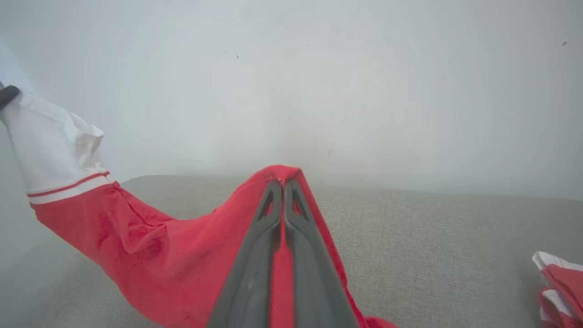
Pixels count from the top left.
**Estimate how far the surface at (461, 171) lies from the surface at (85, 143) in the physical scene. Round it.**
63 cm.

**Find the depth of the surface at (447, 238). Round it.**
29 cm.

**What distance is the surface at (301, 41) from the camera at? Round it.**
44 cm.

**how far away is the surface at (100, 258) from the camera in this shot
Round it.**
23 cm.

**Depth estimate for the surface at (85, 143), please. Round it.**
23 cm.

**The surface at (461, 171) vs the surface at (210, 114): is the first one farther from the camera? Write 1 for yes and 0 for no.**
0

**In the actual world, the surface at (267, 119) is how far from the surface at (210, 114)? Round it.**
17 cm.

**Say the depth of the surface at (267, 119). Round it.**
56 cm.

